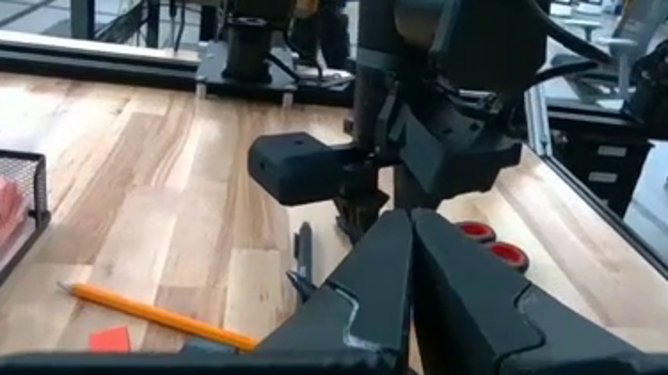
[request] Which image half, left or right, should the arm drop a lid in so it shares a side with the pencil seen at 86,292?
[reply] left
[request] If the pencil seen at 86,292 had to be moved to sit on the centre marker, should it go left or right?
[reply] right
